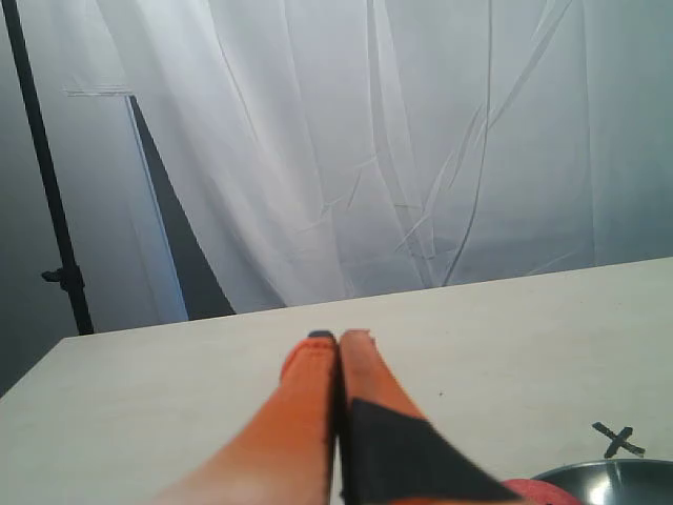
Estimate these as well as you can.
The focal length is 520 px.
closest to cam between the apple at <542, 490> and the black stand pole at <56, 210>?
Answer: The apple.
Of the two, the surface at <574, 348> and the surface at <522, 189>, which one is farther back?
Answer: The surface at <522, 189> sits farther back.
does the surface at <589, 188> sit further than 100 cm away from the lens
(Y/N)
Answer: N.
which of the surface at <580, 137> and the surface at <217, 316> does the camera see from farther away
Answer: The surface at <217, 316> is more distant.
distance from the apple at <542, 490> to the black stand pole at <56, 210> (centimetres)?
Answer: Roughly 72.2 cm in a straight line.
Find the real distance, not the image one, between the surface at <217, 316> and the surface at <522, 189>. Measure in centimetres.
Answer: roughly 64.5 cm
